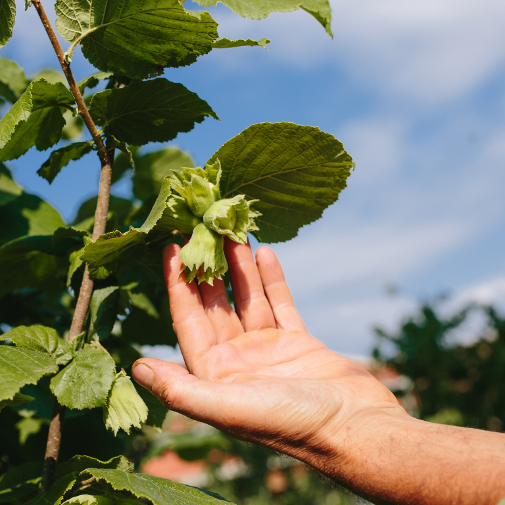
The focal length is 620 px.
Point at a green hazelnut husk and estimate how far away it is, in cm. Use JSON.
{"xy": [204, 256], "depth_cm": 47.9}
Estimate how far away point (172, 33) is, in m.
0.465
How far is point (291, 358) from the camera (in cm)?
60.8
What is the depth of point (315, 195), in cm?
53.6
